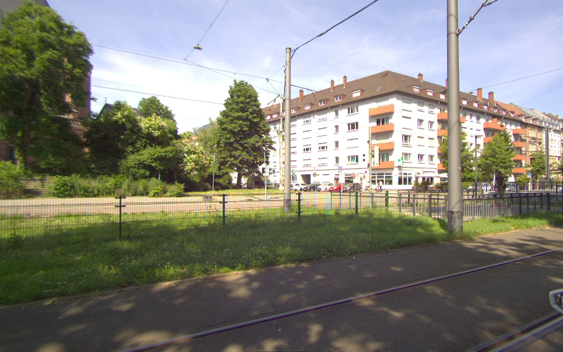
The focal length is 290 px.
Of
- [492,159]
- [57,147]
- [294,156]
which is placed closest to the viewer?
[57,147]

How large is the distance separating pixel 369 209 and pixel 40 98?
2913 centimetres

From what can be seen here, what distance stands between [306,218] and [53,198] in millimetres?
22157

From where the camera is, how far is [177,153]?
106ft

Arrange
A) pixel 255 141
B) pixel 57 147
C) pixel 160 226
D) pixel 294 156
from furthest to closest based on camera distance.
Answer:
pixel 294 156 → pixel 255 141 → pixel 57 147 → pixel 160 226

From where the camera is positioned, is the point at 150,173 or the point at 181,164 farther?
the point at 181,164

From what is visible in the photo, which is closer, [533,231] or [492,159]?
[533,231]

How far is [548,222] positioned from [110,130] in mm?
39133

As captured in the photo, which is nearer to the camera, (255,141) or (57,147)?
(57,147)

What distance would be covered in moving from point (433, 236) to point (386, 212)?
181 inches

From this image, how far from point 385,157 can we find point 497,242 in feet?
141

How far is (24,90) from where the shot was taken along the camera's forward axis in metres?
26.3

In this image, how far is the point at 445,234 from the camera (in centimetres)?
741

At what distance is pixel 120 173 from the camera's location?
31.3 metres

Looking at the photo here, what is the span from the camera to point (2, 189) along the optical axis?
73.5ft

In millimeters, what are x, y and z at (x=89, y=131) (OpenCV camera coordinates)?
(-22687, -5226, 33767)

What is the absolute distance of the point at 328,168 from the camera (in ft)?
183

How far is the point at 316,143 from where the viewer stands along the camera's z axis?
191 feet

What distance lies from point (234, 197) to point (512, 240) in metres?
22.9

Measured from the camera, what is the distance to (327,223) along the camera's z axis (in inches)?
353

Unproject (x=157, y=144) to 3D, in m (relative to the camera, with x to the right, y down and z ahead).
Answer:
(-13.34, -3.43, 30.56)

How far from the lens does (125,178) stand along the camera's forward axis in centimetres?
2808

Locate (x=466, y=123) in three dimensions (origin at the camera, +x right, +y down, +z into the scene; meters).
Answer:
(36.35, -10.43, 57.24)
